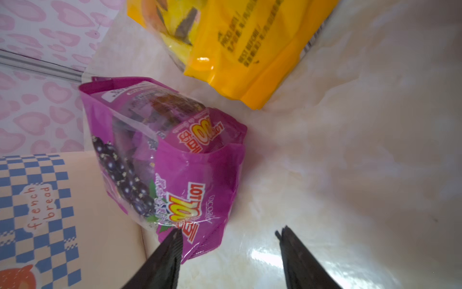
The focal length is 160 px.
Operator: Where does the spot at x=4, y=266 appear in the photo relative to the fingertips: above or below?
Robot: below
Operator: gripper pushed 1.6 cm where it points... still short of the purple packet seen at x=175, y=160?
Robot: yep
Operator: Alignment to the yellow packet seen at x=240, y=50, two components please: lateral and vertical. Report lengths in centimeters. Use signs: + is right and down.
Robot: +0.7, -9.1
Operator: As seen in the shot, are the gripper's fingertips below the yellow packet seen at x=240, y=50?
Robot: yep
